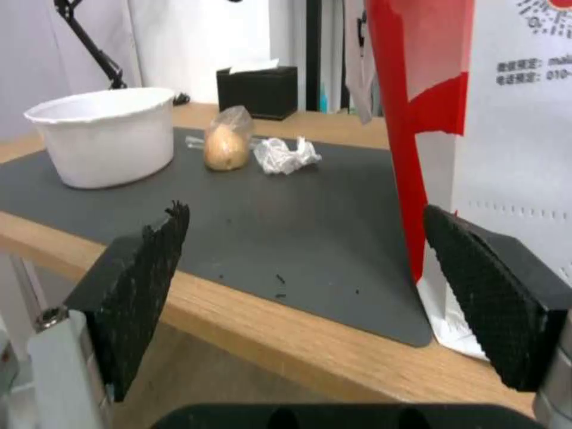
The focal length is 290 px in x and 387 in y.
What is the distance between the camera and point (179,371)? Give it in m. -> 1.158 m.
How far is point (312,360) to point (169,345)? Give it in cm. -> 119.2 cm.
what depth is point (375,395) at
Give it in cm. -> 21.4 cm.
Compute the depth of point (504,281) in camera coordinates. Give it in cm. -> 8.0 cm.
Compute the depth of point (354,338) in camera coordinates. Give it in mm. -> 249 mm.
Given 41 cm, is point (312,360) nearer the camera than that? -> Yes.
